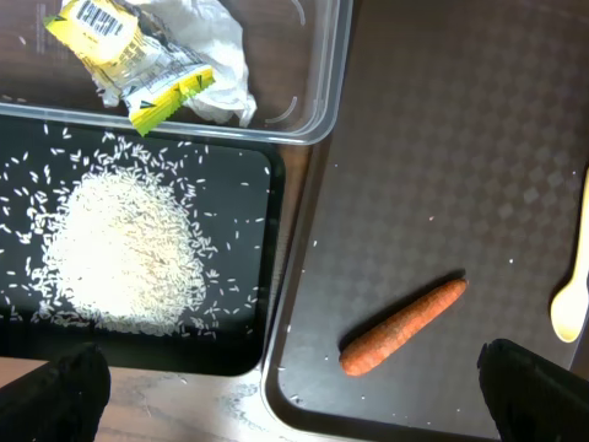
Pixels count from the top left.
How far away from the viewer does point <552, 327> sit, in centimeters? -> Its depth is about 36.8 centimeters.
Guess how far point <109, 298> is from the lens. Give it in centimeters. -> Its depth is about 33.6 centimeters.
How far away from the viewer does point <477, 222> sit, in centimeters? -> It's roughly 34.6 centimeters from the lens.
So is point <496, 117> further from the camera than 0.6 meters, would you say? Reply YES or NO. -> NO
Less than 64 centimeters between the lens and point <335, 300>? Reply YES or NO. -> YES
